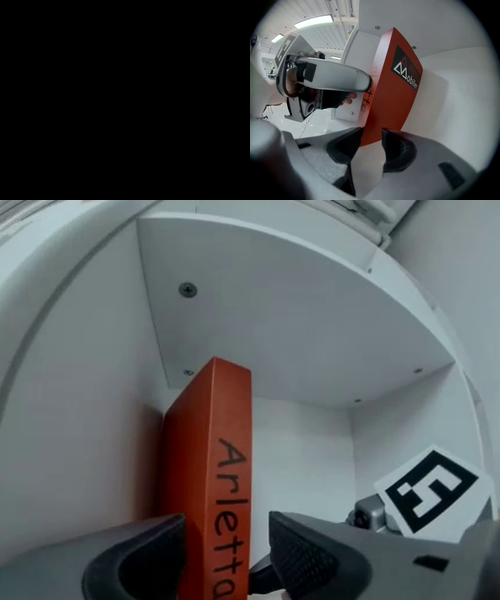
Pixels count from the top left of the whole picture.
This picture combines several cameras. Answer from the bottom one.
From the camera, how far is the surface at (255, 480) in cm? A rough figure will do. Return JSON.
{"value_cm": 27}
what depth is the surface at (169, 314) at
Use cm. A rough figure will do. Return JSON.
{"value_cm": 15}
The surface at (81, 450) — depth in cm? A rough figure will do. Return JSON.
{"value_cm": 5}
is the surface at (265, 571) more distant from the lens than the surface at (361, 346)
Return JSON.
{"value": false}
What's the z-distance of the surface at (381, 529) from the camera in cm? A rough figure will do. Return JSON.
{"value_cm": 9}
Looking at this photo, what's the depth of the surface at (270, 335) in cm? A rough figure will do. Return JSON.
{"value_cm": 19}
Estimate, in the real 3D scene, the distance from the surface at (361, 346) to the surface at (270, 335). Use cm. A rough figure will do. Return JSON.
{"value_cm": 11}
